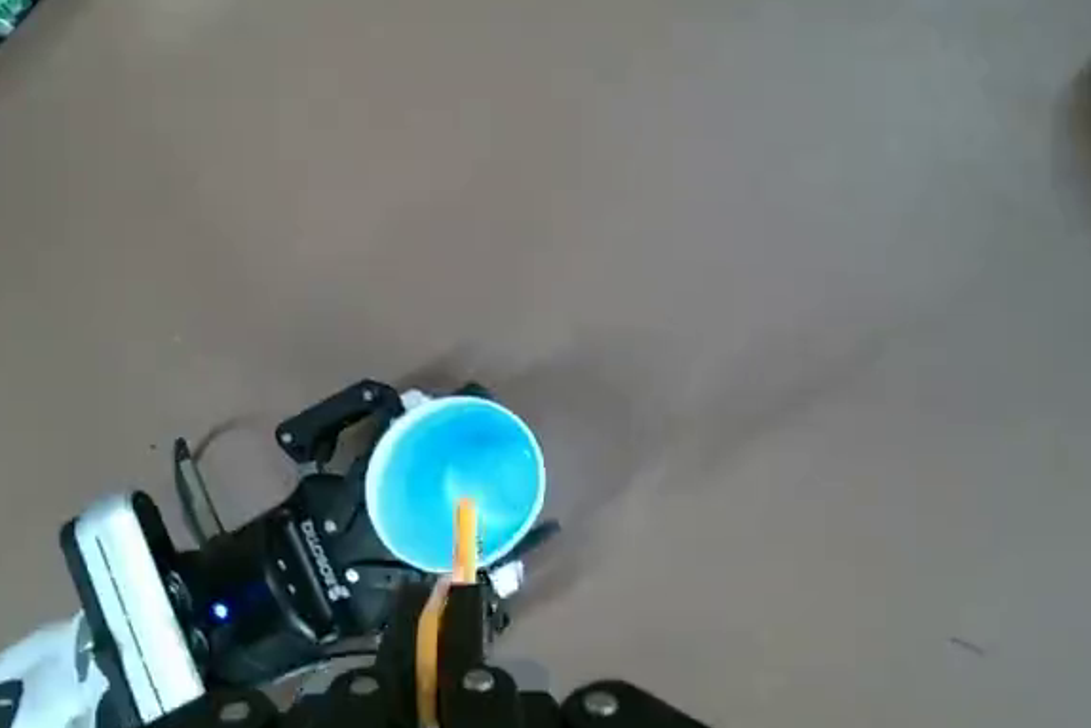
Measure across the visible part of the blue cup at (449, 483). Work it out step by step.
True size: about 7.7 cm
Opposite edges: (365, 483), (544, 483)
Size in pixels = 544 - 365 = 179 px
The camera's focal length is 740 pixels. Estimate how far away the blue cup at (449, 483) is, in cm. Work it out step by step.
Depth = focal length * true size / size in pixels = 740 * 7.7 / 179 = 31.8 cm
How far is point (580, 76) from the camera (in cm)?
39.7
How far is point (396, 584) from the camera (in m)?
0.33
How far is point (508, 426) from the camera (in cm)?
31.6
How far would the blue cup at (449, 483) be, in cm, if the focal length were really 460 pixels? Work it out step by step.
Depth = focal length * true size / size in pixels = 460 * 7.7 / 179 = 19.8 cm
